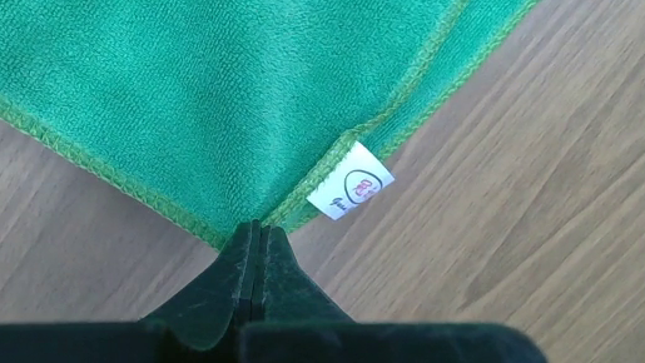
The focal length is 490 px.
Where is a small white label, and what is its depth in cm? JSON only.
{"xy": [360, 175], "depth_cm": 16.4}
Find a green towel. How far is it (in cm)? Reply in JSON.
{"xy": [198, 34], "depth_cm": 16.1}
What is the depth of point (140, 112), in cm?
16.6
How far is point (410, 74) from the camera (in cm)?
17.3
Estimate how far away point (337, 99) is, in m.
0.17
